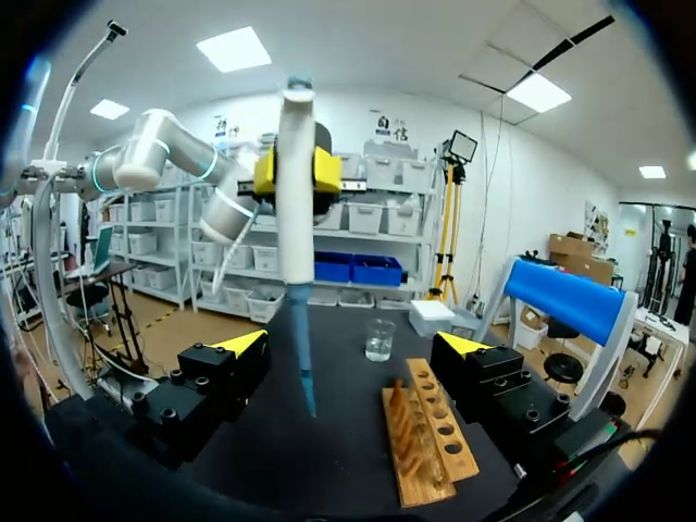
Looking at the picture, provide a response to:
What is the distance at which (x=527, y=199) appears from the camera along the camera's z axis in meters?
2.355

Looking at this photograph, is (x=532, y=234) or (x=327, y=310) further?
(x=532, y=234)

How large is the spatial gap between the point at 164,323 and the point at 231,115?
2520mm

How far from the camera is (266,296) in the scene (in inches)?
82.39

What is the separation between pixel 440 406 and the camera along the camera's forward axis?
9.34 inches

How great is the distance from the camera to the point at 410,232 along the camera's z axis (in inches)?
72.86

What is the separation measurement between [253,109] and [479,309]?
3.721 m

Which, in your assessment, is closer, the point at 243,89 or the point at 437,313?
the point at 437,313

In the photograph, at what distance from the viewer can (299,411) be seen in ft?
1.019

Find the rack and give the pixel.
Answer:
(430, 440)

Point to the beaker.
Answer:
[380,339]

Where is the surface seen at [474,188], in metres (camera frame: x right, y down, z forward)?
(1.423, -0.765, 2.337)

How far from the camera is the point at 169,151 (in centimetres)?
37.9

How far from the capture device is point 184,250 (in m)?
2.221

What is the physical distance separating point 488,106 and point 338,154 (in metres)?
2.038

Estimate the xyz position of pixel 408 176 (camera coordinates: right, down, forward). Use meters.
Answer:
(0.471, -0.657, 1.832)

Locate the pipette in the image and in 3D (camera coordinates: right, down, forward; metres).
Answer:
(295,207), at (-0.036, -0.030, 0.139)

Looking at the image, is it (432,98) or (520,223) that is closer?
(432,98)

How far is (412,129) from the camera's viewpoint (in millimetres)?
2248

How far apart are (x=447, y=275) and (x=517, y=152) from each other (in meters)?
2.046
